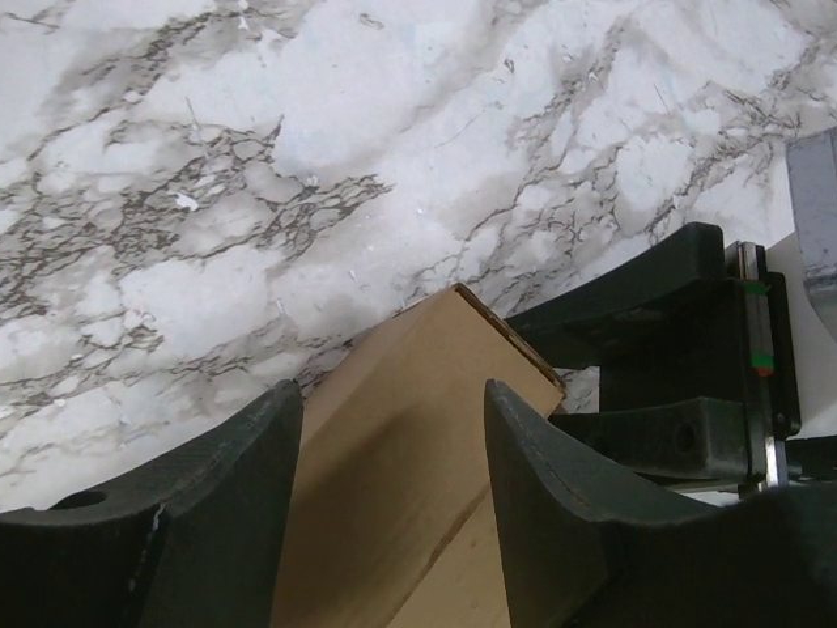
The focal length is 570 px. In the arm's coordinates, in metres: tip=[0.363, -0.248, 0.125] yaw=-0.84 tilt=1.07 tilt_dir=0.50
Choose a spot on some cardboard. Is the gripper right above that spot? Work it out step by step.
Cardboard: at (391, 565)
Where the gripper would land: (371, 393)
Gap right in the picture ≈ 0.005 m
Gap up in the picture ≈ -0.047 m
Picture right, in the arm's axes = (cos(yaw), sin(yaw)) = (cos(-0.84), sin(-0.84)) = (0.667, -0.745)
Picture up, in the arm's axes = (-sin(yaw), cos(yaw)) = (0.745, 0.667)
Move = gap right * picture right + gap up * picture up = 0.005 * (0.667, -0.745) + (-0.047) * (0.745, 0.667) = (-0.032, -0.035) m
New position = tip + move = (0.363, -0.248) + (-0.032, -0.035) = (0.331, -0.283) m
Length of the move = sqrt((-0.032)^2 + (-0.035)^2) = 0.047 m
Lined up (within 0.02 m)? 0.047 >= 0.02, so no
